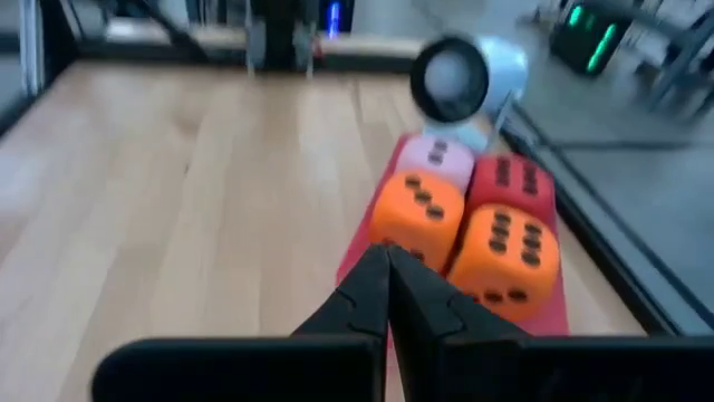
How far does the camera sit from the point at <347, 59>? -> The camera is 70.5 centimetres from the point at <347, 59>.
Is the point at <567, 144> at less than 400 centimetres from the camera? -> Yes
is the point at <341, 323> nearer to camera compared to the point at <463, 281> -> Yes
